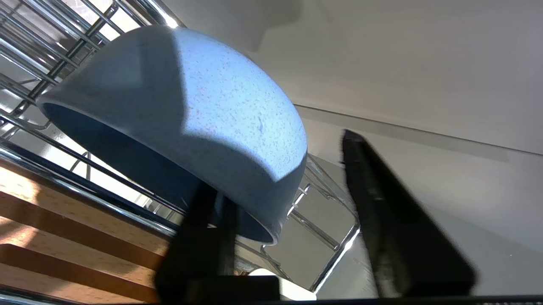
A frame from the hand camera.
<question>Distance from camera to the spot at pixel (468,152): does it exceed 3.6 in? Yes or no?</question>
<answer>Yes</answer>
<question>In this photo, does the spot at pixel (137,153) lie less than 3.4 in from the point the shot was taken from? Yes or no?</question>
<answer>No</answer>
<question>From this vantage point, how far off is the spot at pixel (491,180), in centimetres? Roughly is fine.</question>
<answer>20 cm</answer>
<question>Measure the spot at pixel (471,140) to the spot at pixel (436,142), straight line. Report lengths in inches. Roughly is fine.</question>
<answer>1 in</answer>
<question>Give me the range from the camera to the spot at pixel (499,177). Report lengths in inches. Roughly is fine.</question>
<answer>8 in</answer>
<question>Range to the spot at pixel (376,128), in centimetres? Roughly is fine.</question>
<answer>29 cm</answer>
